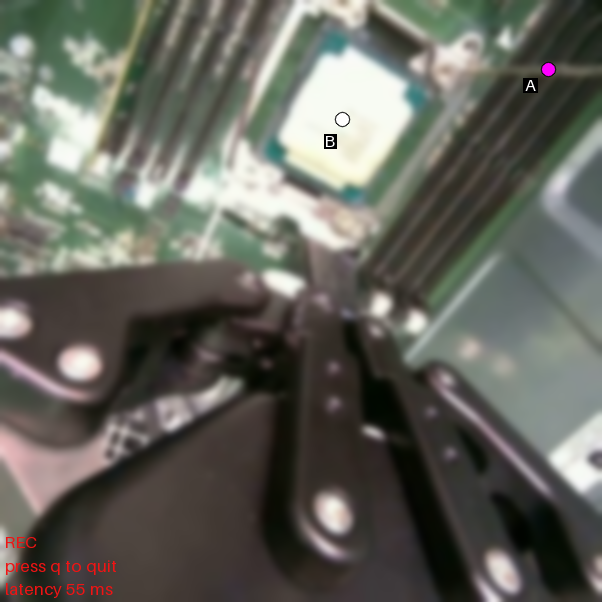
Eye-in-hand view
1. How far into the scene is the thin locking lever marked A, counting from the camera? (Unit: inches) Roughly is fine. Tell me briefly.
Depth: 6 in.
